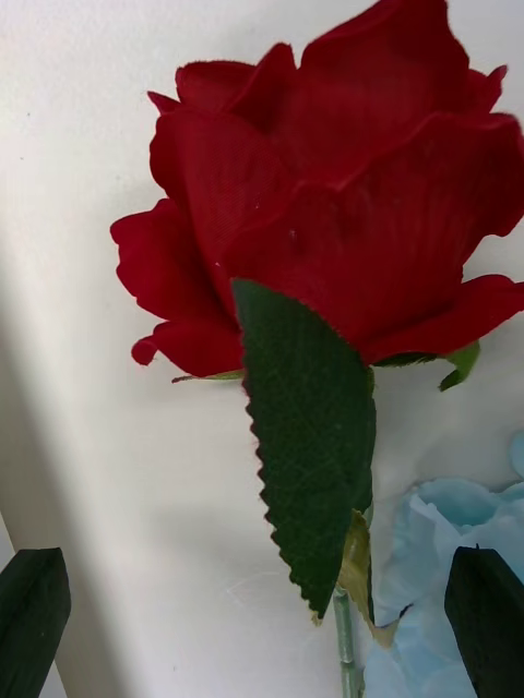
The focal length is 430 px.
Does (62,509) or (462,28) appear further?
(62,509)

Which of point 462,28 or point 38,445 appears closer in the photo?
point 462,28

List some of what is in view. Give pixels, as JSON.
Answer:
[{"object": "serrated dark leaf", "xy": [312, 446]}]

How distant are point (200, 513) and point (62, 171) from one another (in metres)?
0.123

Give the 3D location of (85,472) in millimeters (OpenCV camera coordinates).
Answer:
(-63, 45, 156)

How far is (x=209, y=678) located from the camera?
0.558 feet

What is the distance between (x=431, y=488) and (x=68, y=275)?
0.450ft

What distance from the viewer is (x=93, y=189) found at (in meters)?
0.132

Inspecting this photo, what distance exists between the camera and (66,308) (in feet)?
0.466

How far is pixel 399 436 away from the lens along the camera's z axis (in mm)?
136

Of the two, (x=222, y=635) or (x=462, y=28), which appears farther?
(x=222, y=635)

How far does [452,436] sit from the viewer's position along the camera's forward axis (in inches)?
5.25

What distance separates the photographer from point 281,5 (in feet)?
0.373

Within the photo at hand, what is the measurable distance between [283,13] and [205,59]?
0.024 meters

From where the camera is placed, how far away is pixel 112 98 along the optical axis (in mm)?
125

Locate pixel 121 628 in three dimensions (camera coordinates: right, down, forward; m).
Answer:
(-0.055, 0.113, 0.170)

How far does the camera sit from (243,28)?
116 mm

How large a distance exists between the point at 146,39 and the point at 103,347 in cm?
9.3
